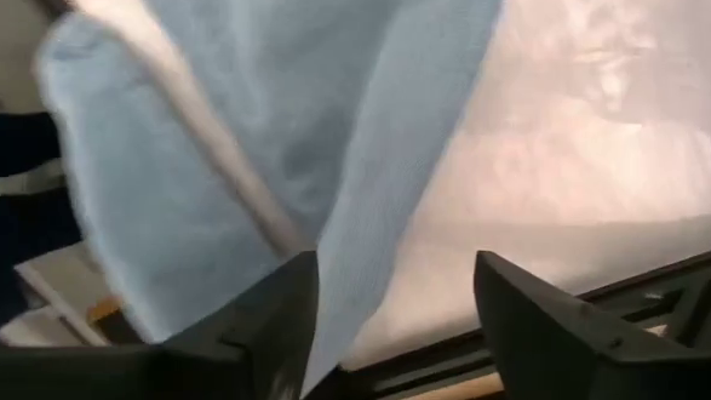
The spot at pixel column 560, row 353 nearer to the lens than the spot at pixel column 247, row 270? yep
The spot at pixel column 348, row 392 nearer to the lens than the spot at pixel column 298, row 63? nope
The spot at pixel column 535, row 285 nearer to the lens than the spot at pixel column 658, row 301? yep
